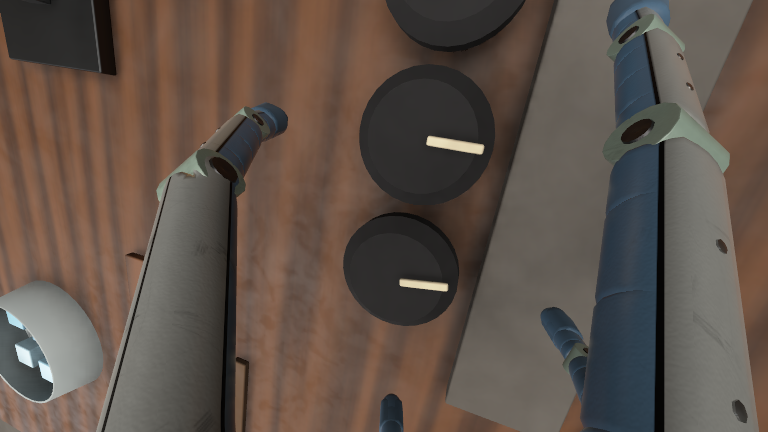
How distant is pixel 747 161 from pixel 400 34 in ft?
0.769

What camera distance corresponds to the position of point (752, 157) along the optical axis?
0.177 m

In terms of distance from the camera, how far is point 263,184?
0.284 m

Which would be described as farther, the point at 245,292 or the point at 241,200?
the point at 245,292

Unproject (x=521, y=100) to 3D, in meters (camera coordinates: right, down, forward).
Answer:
(0.096, -0.080, 0.205)

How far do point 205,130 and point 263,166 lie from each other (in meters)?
0.071

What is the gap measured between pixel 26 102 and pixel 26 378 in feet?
1.386

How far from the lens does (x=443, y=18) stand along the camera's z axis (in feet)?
0.544

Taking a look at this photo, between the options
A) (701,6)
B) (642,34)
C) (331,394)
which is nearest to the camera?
(642,34)

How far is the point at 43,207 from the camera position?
15.54 inches

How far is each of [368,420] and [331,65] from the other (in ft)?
1.156

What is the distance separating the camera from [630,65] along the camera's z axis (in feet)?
0.241

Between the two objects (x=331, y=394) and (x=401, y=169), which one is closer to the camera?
(x=401, y=169)

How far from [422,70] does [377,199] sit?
4.28 inches

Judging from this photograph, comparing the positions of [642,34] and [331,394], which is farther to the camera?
[331,394]

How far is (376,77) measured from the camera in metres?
0.229

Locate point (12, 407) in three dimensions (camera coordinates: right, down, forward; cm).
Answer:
(-73.5, 37.9, 58.3)

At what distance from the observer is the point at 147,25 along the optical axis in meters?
0.278

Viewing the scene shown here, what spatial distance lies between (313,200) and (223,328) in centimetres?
23.2

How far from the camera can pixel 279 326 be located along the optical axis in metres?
0.323

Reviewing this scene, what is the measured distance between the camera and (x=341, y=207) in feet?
0.871

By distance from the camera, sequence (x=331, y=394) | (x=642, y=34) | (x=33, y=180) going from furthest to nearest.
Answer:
(x=33, y=180)
(x=331, y=394)
(x=642, y=34)

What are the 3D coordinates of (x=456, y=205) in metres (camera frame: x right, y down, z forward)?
(0.058, -0.008, 0.235)
